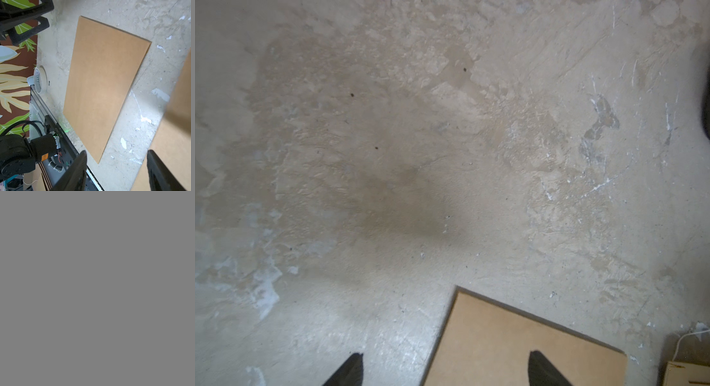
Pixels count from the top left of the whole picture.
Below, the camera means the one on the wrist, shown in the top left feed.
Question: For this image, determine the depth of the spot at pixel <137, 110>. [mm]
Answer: 150

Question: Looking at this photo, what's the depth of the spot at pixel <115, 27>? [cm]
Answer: 16.7

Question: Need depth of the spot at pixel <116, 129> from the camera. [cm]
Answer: 18.6

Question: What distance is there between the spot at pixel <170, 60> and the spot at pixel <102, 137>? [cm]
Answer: 16.9

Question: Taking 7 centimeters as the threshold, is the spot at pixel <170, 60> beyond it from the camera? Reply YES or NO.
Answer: YES.

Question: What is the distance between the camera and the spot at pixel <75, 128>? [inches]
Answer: 11.6

